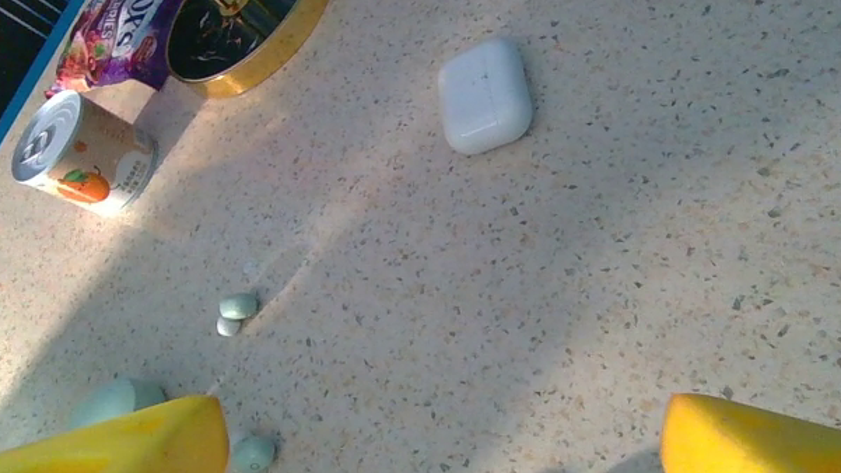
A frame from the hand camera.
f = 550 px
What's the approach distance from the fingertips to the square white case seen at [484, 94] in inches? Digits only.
7.5
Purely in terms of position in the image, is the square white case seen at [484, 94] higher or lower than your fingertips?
higher
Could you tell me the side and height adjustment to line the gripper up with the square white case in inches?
right: 0.8 / up: 0.4
